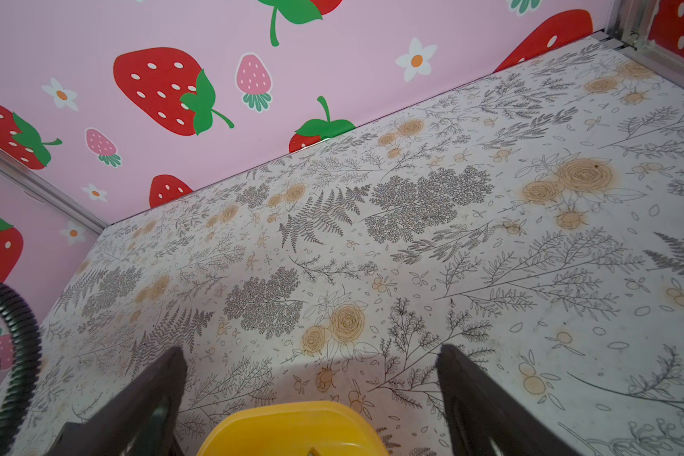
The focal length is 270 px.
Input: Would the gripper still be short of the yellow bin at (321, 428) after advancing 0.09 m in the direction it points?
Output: No
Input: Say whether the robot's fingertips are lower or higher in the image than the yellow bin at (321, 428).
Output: Higher
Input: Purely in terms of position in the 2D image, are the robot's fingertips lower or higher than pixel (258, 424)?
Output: Higher
